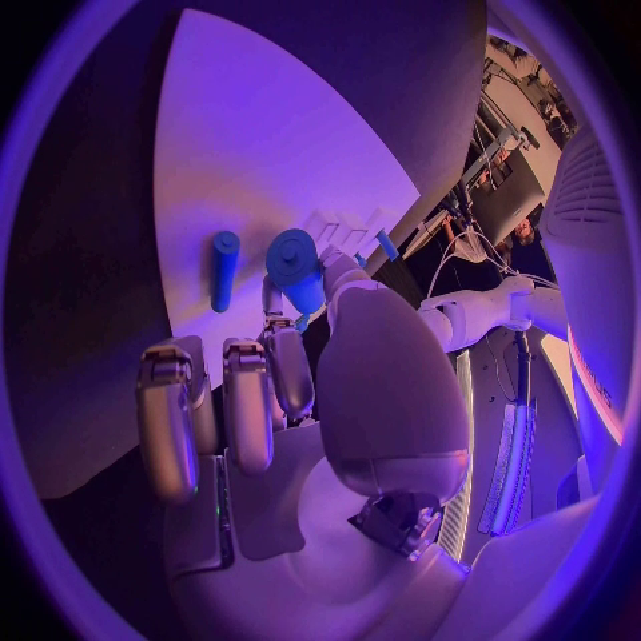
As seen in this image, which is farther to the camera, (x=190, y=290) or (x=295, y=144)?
(x=190, y=290)

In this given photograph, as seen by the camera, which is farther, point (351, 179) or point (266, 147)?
point (351, 179)

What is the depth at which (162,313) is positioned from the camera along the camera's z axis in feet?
0.310

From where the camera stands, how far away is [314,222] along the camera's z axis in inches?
5.31

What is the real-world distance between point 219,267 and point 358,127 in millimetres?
107

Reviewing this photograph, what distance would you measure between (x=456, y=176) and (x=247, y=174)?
62.1 cm

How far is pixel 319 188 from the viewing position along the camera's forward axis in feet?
0.367

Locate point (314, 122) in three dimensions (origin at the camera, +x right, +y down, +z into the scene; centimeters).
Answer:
(0.0, -7.8, 6.8)

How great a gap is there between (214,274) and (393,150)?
0.166 m

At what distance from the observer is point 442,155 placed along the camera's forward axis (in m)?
0.202

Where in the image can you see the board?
[282, 134]

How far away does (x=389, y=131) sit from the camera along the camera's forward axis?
0.339 feet

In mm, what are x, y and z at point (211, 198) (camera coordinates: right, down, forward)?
(-46, -43, 65)

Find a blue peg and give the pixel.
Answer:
[223, 267]

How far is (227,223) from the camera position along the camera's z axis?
0.083 m

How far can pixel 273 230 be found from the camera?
11.4cm

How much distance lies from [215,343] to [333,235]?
0.152 metres

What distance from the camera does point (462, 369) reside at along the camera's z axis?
94.28 inches

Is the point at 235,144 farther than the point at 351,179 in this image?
No
